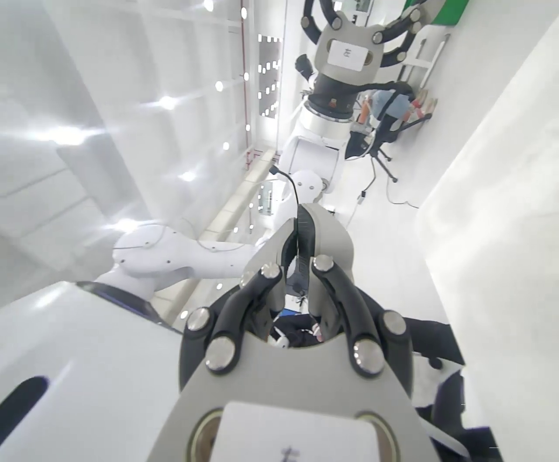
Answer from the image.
Check whether the distance from the camera to the point at x=279, y=110 is below 300 cm. Answer yes or no. no
Let me know how far beyond the point at x=485, y=180 the point at x=416, y=93 sits along the viewing direction. Answer in cm. Round it. 185 cm
I need to know: is the point at x=457, y=170 nearer the camera than the point at x=115, y=347 is? Answer yes or no. no
The point at x=510, y=144 is how far from the camera? Answer in cm. Round it. 27 cm
